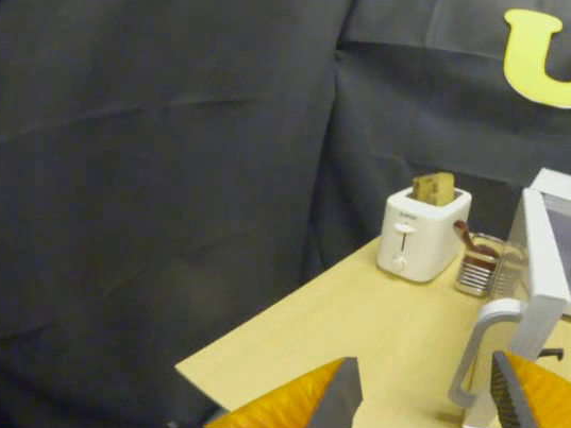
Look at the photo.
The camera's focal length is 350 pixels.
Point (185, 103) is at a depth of 71.8 cm.
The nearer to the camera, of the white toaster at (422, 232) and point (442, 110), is the white toaster at (422, 232).
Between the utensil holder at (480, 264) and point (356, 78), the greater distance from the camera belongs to point (356, 78).
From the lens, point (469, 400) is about 26.9 cm away.
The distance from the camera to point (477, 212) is 87.2 cm.
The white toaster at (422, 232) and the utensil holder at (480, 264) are 13.6 cm apart.
